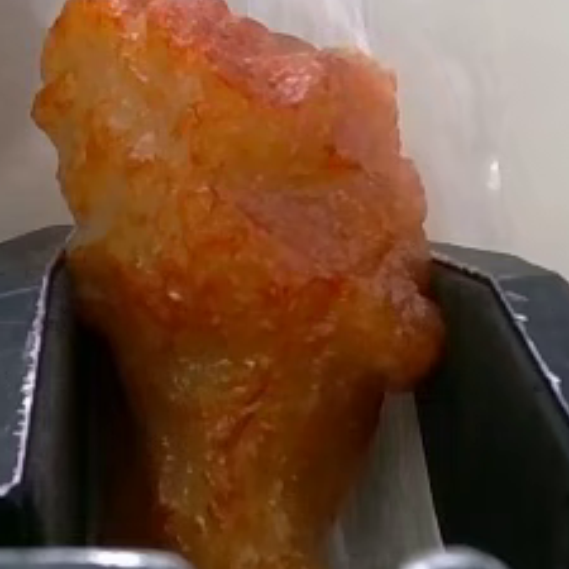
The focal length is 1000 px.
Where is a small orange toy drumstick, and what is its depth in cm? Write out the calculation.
Location: (226, 178)
Edges: (96, 326), (423, 238)
Span in the image = √((423 − 96)² + (326 − 238)²) = 339 px
Physical span ≈ 2.9 cm
Distance = focal length × physical span ÷ span in the image = 1000 × 2.9 ÷ 339 = 8.6 cm
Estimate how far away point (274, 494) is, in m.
0.078
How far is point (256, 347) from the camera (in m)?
0.078
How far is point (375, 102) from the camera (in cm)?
8.8
